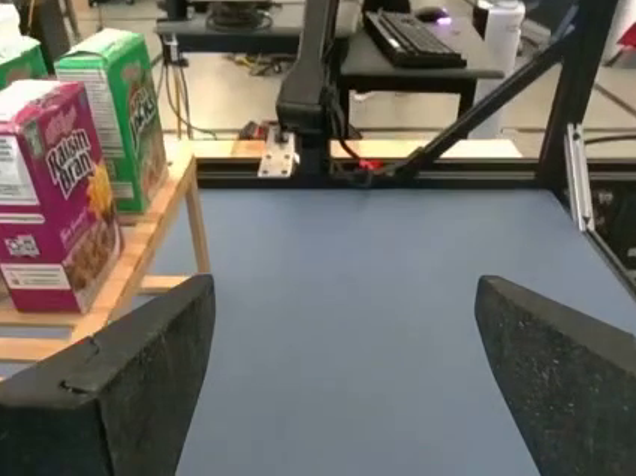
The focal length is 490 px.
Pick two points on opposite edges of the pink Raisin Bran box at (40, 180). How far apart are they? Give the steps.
Physical size ≈ 12.8 cm
Opposite edges: (3, 90), (91, 300)
Size in pixels = √((91 − 3)² + (300 − 90)²) = 228 px
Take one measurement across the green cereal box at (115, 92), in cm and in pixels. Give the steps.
Physical size ≈ 12.4 cm
Opposite edges: (90, 37), (158, 184)
Size in pixels = √((158 − 90)² + (184 − 37)²) = 162 px
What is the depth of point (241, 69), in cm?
406.2
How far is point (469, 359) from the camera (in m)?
0.469
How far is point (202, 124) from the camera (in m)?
3.058
